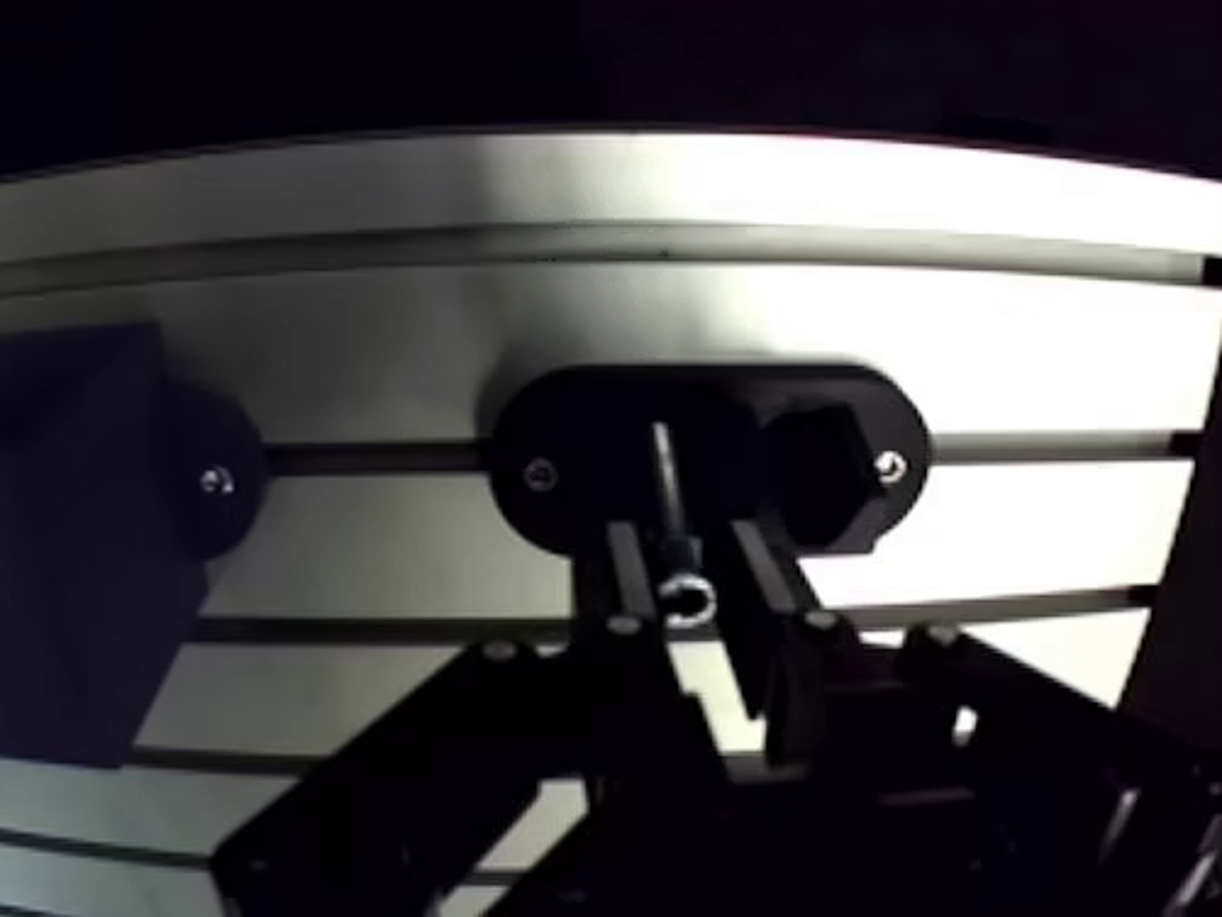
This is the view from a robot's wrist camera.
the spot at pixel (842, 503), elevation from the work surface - 2.6 cm
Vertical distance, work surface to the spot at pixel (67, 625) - 6.8 cm
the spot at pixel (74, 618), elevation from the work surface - 6.7 cm
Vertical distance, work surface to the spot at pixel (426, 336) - 0.0 cm
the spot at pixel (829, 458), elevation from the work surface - 2.1 cm
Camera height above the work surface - 19.9 cm
